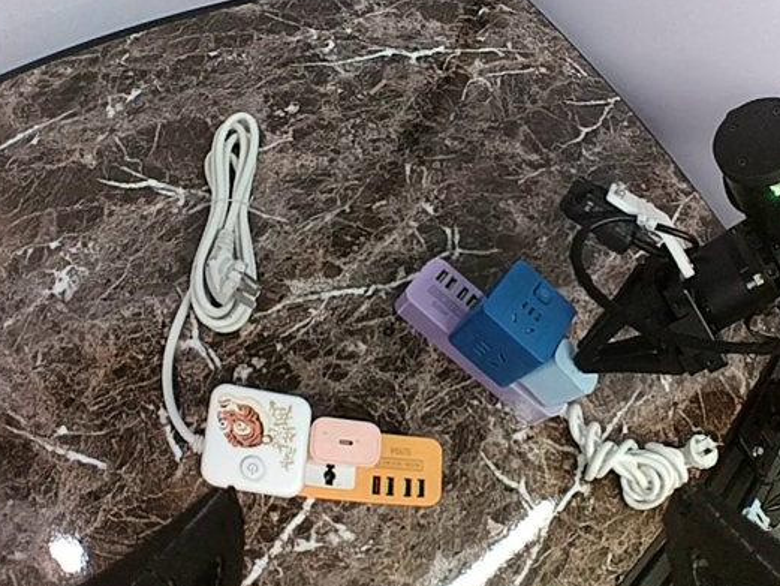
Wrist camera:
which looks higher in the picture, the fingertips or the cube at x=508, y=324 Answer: The cube at x=508, y=324
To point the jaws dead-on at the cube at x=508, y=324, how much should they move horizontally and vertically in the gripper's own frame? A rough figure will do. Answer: Right: 4 centimetres and down: 10 centimetres
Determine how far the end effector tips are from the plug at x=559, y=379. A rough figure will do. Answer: Approx. 29 centimetres
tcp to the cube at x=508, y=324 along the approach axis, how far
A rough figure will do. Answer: Approx. 23 centimetres
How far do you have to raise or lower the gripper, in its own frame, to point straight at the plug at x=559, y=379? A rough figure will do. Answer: Down: 15 centimetres
